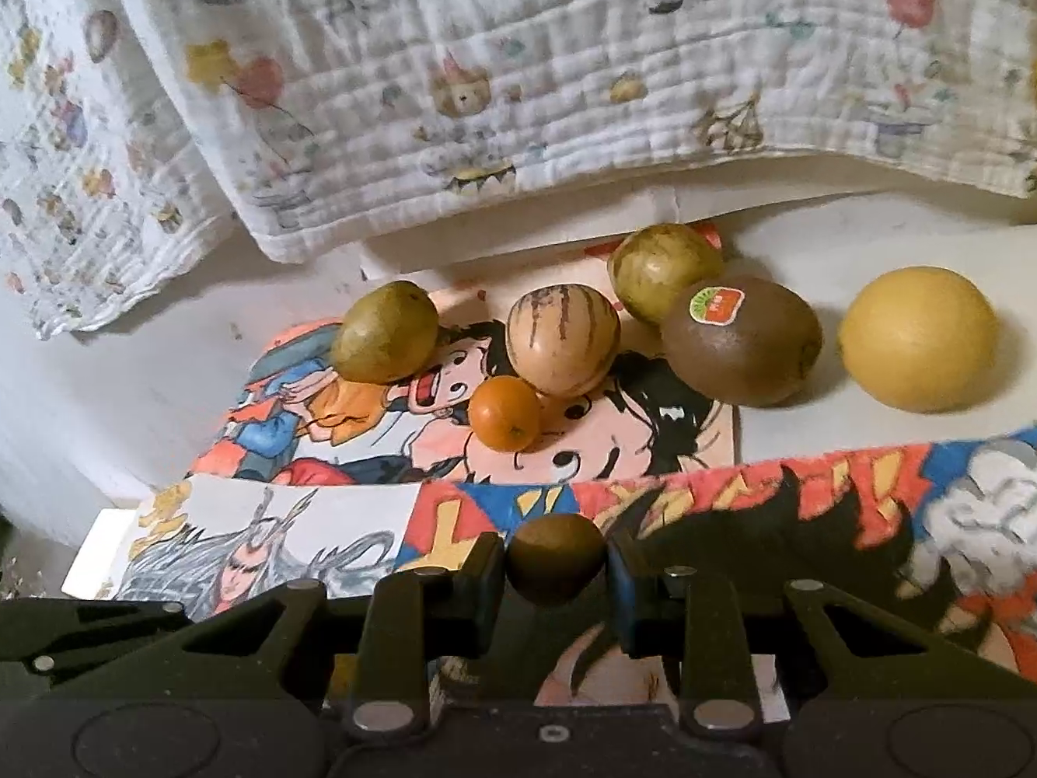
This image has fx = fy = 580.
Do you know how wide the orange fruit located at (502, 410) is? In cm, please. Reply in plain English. The orange fruit located at (502, 410) measures 3.3 centimeters across.
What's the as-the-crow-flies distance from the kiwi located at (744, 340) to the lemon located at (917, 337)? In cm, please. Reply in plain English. The straight-line distance between the kiwi located at (744, 340) and the lemon located at (917, 337) is 6.5 centimeters.
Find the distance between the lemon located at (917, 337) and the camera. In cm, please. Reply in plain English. The camera sees the lemon located at (917, 337) at a depth of 17.2 centimeters.
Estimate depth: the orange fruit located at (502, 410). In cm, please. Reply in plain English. The range from the camera to the orange fruit located at (502, 410) is 25.4 centimeters.
